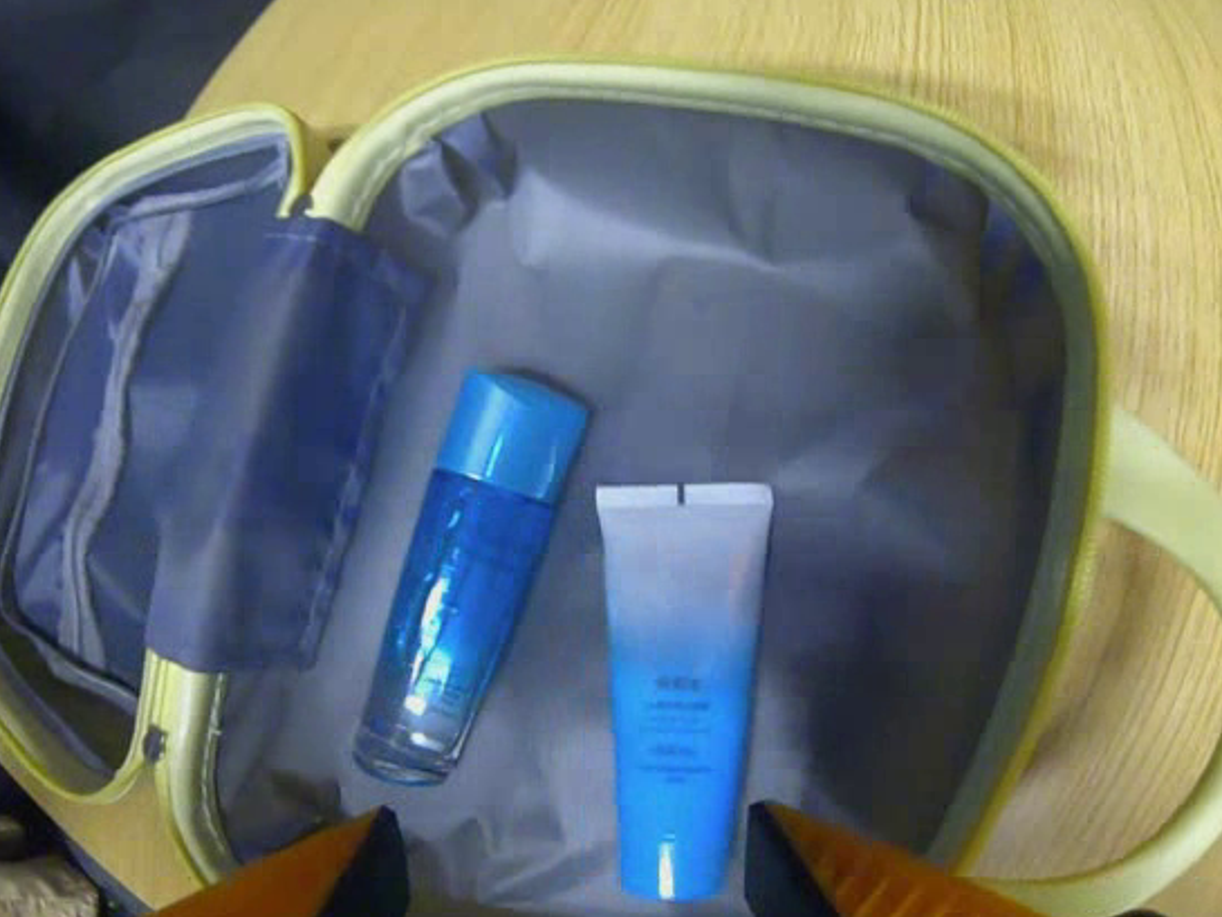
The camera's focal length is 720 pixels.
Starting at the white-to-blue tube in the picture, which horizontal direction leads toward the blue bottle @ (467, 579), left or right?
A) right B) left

B)

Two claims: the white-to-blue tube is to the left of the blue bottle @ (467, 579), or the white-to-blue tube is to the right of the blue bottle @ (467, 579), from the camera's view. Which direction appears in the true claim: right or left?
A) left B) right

B)

